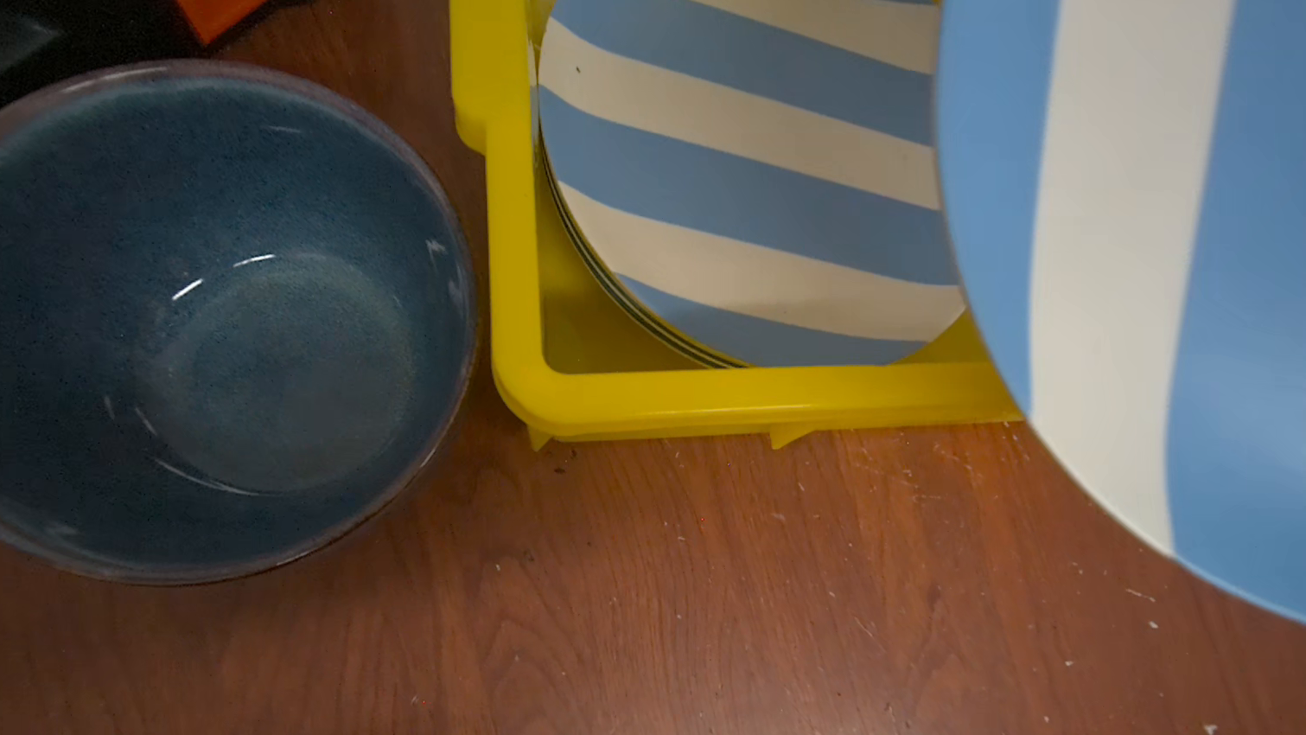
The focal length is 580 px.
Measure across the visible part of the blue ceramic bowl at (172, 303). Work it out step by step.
Physical span ≈ 13.6 cm
Opposite edges: (137, 66), (207, 579)
Span in the image = √((207 − 137)² + (579 − 66)²) = 518 px
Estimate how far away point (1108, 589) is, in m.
0.293
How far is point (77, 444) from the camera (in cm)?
17.5
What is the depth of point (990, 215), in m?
0.111
